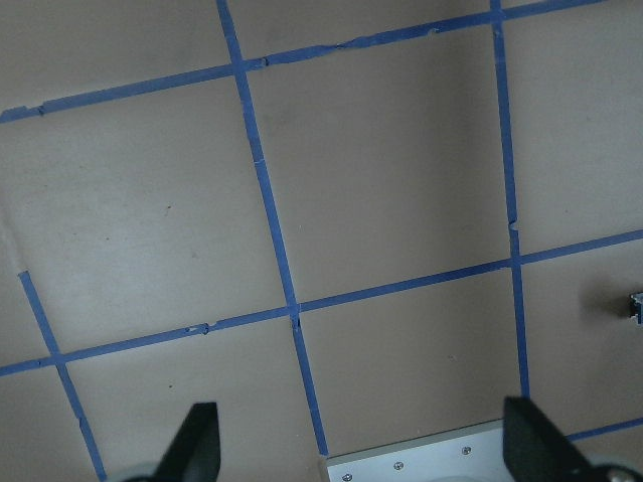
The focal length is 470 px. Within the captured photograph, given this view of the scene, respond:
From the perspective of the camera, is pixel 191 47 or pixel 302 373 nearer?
pixel 191 47

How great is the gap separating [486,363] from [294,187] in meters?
0.292

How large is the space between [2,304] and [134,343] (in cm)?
13.2

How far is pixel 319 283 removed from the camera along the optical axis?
1.578 ft

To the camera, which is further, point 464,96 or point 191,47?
point 464,96

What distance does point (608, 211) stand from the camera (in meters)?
0.484

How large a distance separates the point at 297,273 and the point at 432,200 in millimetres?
154

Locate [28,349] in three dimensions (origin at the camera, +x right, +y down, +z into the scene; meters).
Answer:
(-0.299, 0.111, 0.476)

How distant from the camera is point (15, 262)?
1.479ft

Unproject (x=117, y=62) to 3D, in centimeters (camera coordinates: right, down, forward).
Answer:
(-17.9, -15.6, 41.0)

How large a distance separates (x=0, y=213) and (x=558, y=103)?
540mm

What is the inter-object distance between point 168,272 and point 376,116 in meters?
0.253

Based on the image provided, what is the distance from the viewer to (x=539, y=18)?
0.427 metres

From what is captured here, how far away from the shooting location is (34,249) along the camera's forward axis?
1.473 feet

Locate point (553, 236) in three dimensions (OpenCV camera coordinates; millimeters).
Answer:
(242, -4, 487)

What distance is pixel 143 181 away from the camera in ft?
1.443

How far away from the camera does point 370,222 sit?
468 millimetres

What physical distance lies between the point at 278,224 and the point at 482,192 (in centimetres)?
20.6

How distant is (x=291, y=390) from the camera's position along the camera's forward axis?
513 millimetres

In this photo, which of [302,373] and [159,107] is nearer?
[159,107]

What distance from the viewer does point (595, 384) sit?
1.778 ft
